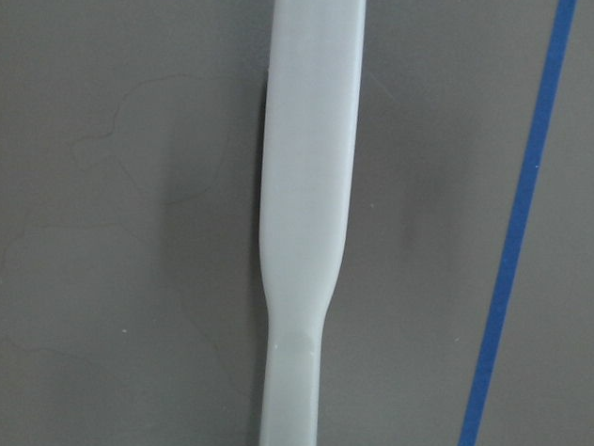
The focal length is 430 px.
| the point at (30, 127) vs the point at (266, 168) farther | The point at (30, 127). |
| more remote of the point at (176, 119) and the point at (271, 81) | The point at (176, 119). |
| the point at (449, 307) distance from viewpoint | 24.8 centimetres. |
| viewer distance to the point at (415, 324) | 24.8 centimetres. |
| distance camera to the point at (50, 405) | 24.3 centimetres. |
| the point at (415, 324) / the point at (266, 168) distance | 12.9 centimetres. |
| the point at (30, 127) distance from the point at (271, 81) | 13.7 centimetres. |
